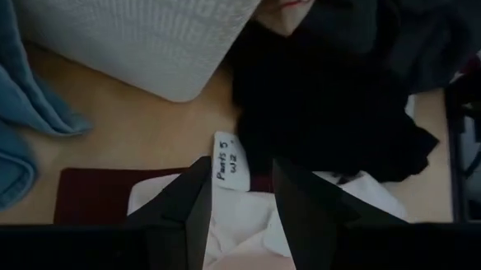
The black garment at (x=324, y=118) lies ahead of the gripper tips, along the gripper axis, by 0.12 m.
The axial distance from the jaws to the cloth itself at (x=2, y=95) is 0.06 m.
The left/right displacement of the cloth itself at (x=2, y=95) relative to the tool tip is 0.14 m to the left.
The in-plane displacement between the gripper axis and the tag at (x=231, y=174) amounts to 0.00 m to the left and 0.06 m down.
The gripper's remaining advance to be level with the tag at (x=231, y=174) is 0.10 m.
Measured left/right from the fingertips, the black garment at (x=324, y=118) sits 0.08 m to the right.
